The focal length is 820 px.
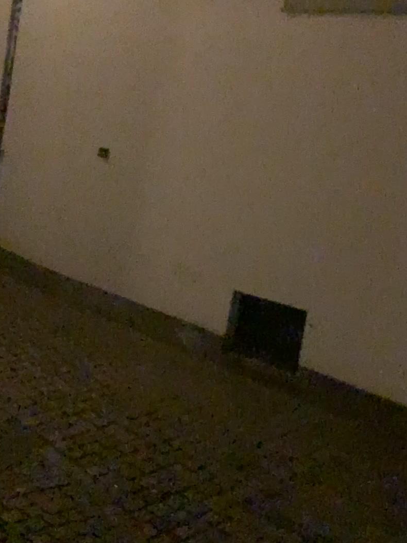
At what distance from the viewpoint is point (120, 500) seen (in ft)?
11.8

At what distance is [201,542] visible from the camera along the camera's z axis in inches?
132

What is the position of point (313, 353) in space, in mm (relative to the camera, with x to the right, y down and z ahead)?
(670, 497, 5016)

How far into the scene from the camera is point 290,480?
12.9ft

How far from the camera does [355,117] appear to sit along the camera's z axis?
4.77 m

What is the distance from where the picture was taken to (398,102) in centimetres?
459

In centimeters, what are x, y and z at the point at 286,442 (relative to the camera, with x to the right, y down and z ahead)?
(44, 89, 437)

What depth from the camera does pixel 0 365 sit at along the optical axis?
16.5 feet

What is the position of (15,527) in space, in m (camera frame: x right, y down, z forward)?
(-0.71, 0.97, 3.25)

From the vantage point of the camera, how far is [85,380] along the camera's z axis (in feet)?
16.4

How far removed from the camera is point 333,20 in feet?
15.8

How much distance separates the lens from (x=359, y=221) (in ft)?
15.6
